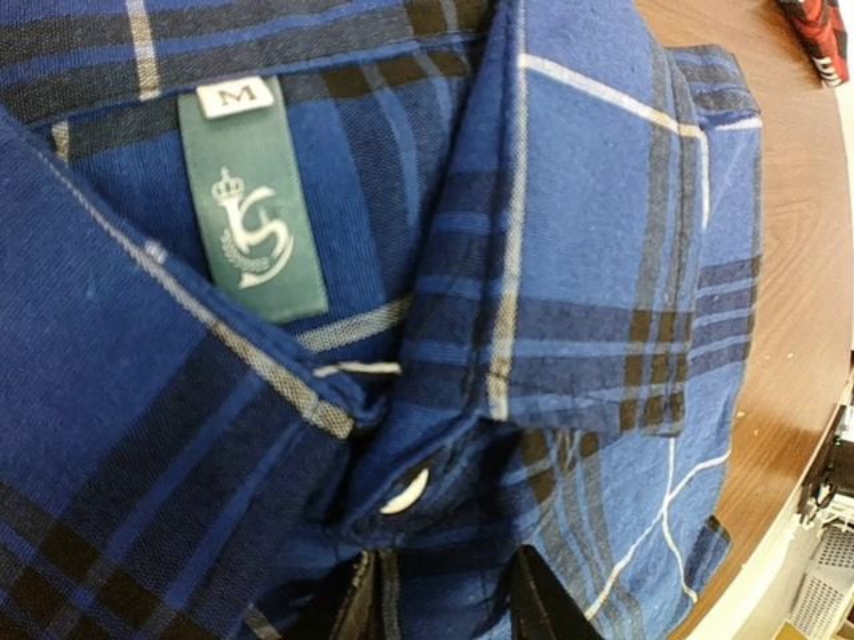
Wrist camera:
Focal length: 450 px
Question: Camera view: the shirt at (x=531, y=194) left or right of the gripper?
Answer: right

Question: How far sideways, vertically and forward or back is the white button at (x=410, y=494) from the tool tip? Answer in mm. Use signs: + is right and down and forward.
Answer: [-6, -32, -8]

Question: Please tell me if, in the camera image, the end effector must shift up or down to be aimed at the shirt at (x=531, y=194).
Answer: up

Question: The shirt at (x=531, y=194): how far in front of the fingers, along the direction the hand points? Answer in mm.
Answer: 7

